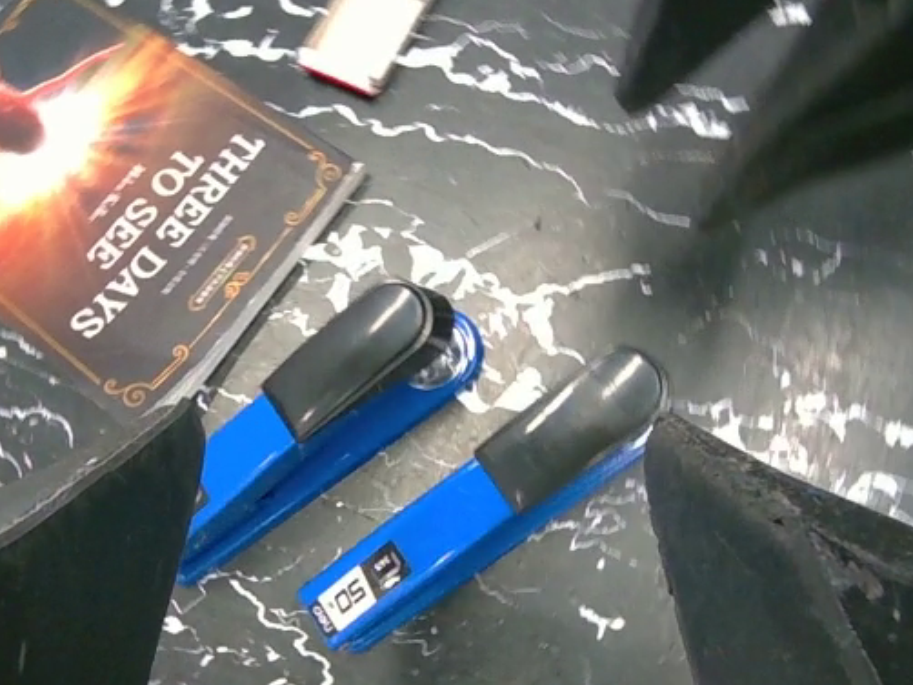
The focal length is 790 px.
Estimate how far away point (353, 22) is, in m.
0.36
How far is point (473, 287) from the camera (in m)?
0.32
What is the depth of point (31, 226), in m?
0.35
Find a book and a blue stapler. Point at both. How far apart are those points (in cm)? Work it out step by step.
Book: at (113, 195), depth: about 34.7 cm
Blue stapler: at (575, 436), depth: about 24.2 cm
Difference in the image plane: about 20.7 cm
Depth difference = 34.7 - 24.2 = 10.5 cm
Total distance = sqrt(difference in the image plane^2 + depth difference^2) = sqrt(20.7^2 + 10.5^2) = 23.2 cm
